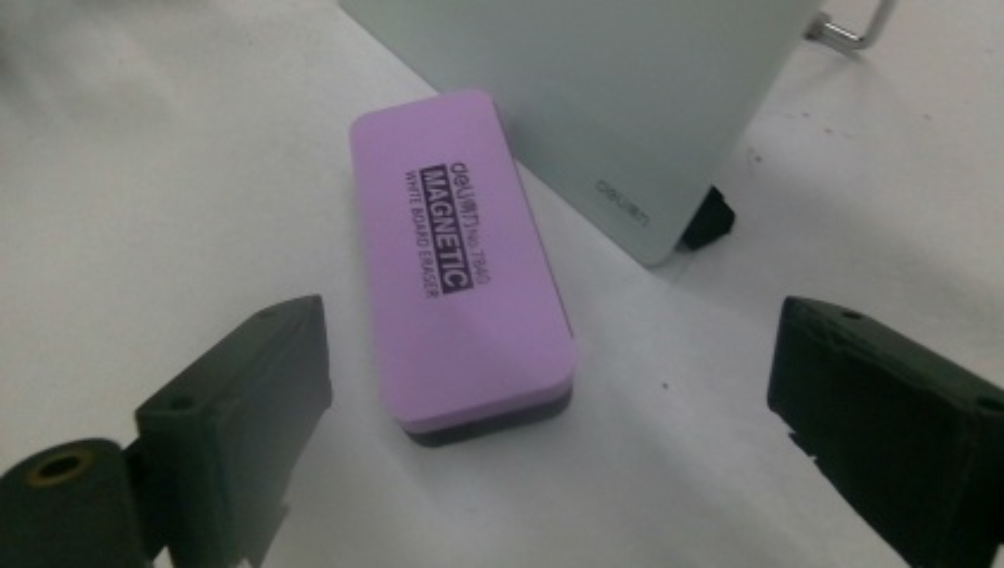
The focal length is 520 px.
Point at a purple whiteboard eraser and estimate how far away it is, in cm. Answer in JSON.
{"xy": [474, 349], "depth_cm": 12.9}
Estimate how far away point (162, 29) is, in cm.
26.4
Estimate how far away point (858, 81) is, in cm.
20.4
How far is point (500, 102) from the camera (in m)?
0.194
